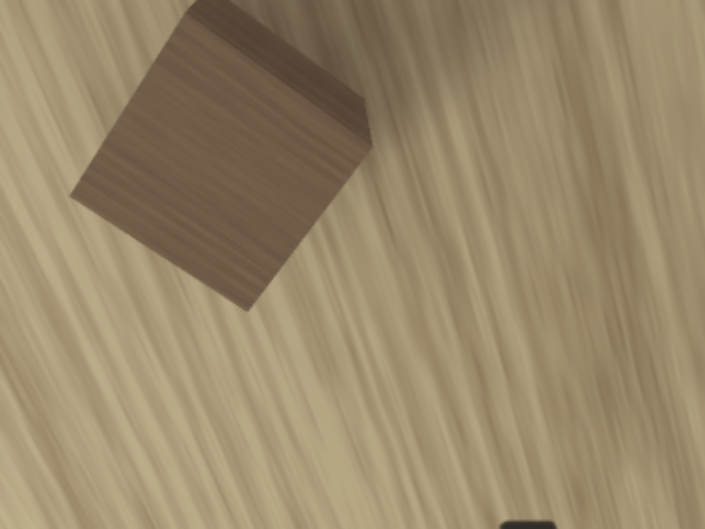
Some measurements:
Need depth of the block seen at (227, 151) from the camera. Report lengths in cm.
around 19.4 centimeters

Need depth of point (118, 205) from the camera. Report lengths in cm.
around 19.7 centimeters

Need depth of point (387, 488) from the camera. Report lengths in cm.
around 27.5 centimeters

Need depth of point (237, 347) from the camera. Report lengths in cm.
around 25.8 centimeters

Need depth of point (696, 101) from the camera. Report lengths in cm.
around 23.8 centimeters

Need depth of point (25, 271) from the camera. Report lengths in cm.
around 24.8 centimeters

